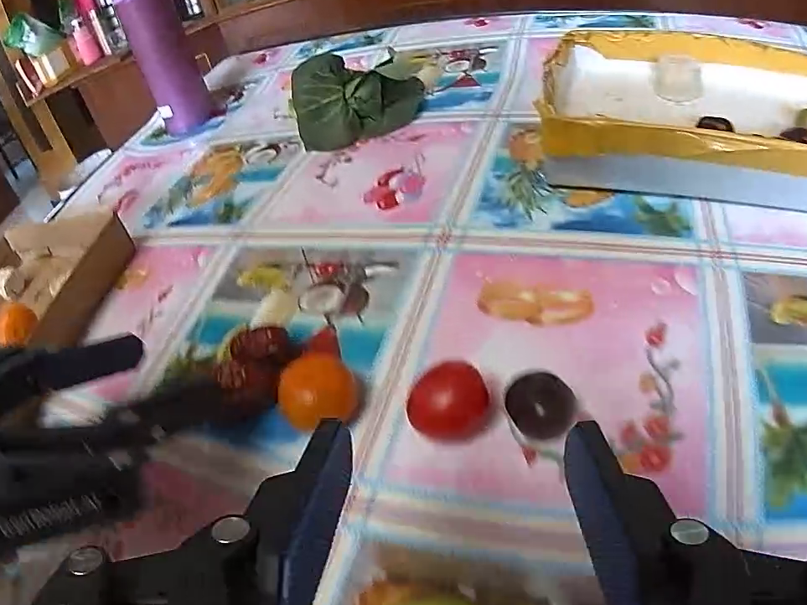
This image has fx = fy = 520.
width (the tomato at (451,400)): 1.2 inches
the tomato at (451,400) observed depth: 7.3 inches
